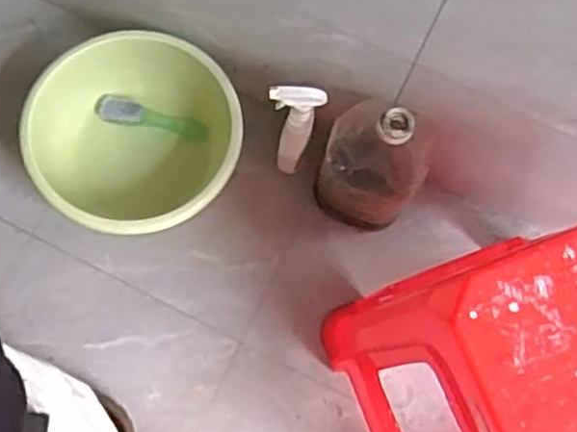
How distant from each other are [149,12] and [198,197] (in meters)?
0.331

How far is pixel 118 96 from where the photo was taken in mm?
1261

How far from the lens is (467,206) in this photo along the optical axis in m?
1.273

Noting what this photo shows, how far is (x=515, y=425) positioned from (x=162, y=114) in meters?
0.801

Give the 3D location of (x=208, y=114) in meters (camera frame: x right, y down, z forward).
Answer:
(-0.141, -0.179, 1.269)

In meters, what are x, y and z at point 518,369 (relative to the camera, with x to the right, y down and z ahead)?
(0.228, 0.152, 0.733)

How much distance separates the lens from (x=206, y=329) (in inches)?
47.12

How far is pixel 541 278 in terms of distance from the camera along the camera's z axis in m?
0.765

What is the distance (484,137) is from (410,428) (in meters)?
0.473

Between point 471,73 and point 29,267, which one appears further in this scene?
point 29,267

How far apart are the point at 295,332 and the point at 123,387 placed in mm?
287

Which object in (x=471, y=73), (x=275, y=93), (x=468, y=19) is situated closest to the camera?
(x=468, y=19)

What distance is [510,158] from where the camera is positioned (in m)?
1.102

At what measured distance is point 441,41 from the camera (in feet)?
3.015

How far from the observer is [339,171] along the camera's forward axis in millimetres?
1082

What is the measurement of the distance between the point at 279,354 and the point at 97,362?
293 mm

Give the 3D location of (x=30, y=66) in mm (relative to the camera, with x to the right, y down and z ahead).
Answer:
(-467, -270, 1289)

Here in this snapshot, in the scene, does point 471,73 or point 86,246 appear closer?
point 471,73

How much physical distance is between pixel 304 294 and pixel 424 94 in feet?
1.296

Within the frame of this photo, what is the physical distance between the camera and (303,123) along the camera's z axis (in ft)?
3.718

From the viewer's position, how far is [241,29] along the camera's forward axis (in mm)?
1110

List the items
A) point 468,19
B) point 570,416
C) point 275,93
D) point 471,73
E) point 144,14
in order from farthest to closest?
point 144,14, point 275,93, point 471,73, point 468,19, point 570,416

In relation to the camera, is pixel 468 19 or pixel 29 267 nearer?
pixel 468 19
